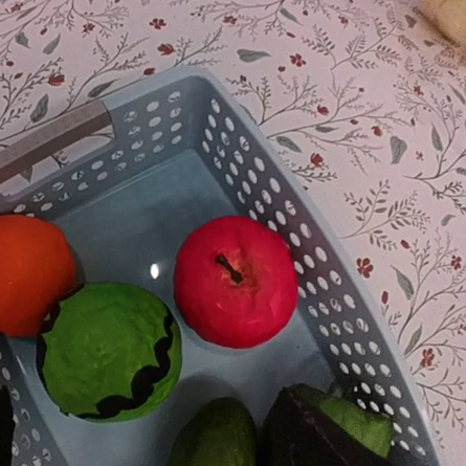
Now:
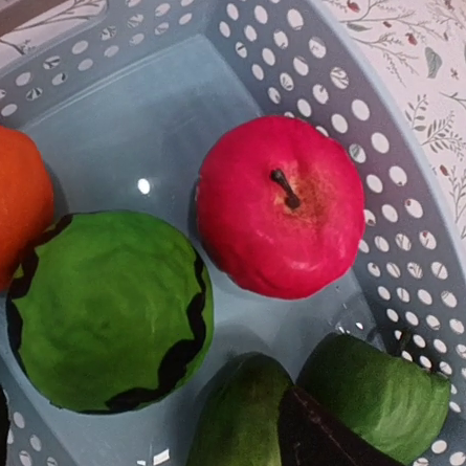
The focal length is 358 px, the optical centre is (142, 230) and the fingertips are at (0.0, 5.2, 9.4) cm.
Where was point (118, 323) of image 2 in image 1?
[107, 350]
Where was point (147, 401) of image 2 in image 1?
[125, 409]
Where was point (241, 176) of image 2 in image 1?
[198, 260]
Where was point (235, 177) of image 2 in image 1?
[193, 260]
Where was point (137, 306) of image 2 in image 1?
[120, 340]
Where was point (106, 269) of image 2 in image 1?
[102, 316]
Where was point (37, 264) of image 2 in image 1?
[59, 312]
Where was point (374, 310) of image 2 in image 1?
[331, 366]
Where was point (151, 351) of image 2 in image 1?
[126, 370]
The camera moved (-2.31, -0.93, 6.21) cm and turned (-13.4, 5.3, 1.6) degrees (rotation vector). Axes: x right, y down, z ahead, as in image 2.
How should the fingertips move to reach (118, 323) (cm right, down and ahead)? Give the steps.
Same point in image 1: (107, 350)
Lens distortion: too large to triangulate
Depth ≈ 10.1 cm
Right of the camera = (x - centre x) * depth / focal length = (118 - 142) * 10.1 / 358 = -0.7 cm
Down from the camera = (y - centre y) * depth / focal length = (323 - 230) * 10.1 / 358 = 2.6 cm
From the fingertips = (right, down, depth) - fingertips = (-0.7, 2.6, 10.1) - (0.0, 5.2, 9.4) = (-0.7, -2.6, 0.7) cm
Would closing now pinch that exact spot? no
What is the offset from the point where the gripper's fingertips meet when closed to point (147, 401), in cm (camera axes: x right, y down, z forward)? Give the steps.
Same point in image 1: (125, 409)
Lens distortion: too large to triangulate
Depth ≈ 11.1 cm
Right of the camera ≈ 0.2 cm
Down from the camera ≈ 5.8 cm
From the fingertips = (right, down, depth) - fingertips = (0.2, 5.8, 11.1) - (0.0, 5.2, 9.4) = (0.2, 0.6, 1.7) cm
Would closing now pinch that exact spot? maybe
